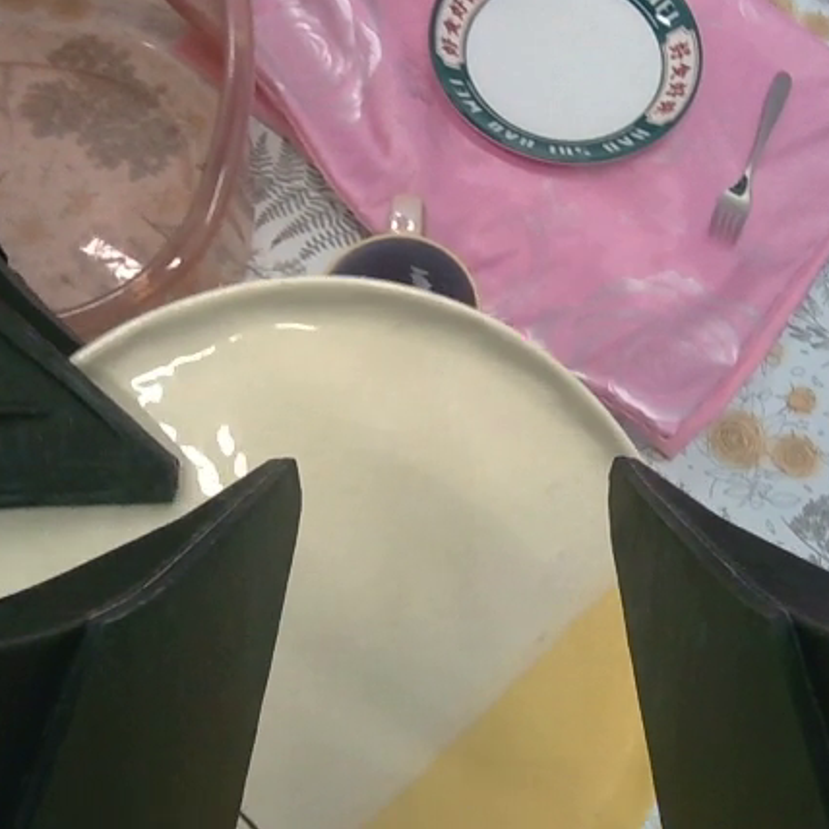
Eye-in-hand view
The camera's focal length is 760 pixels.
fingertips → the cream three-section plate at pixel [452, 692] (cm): 7.7
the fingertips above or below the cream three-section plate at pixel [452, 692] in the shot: above
